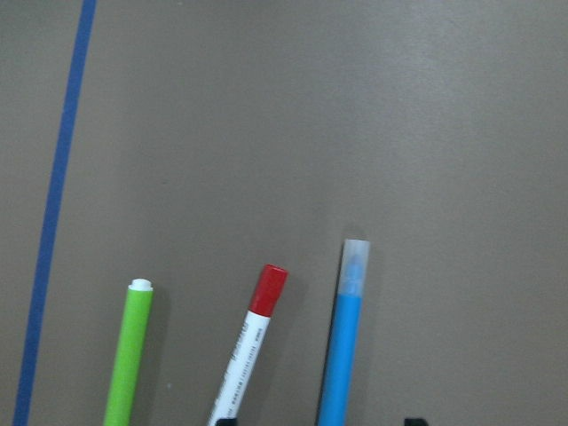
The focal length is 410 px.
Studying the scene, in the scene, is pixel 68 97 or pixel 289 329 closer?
pixel 289 329

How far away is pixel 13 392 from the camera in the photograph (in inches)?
10.63

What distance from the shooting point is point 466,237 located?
26.3 centimetres

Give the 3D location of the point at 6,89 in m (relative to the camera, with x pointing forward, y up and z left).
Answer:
(0.289, 0.087, 0.197)

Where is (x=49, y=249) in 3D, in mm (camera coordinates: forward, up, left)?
(277, -26, 159)

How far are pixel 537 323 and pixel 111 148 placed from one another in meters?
0.301

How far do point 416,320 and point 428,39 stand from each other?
0.187 meters

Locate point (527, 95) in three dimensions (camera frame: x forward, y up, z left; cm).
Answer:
(26.9, 7.7, -16.1)

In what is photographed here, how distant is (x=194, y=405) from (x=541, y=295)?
0.761ft

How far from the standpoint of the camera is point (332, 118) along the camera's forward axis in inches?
10.83

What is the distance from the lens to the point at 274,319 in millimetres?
265

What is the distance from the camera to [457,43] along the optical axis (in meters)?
0.275

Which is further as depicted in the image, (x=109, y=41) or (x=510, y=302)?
(x=109, y=41)

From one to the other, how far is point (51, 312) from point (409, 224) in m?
0.244

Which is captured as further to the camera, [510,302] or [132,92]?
[132,92]

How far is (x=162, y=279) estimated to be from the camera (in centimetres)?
27.2

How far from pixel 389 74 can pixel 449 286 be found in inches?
5.72

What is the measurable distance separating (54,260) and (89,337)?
57 mm

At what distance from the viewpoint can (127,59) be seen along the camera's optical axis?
0.286 m

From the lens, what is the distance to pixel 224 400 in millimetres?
250

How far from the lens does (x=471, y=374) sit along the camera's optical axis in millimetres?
256
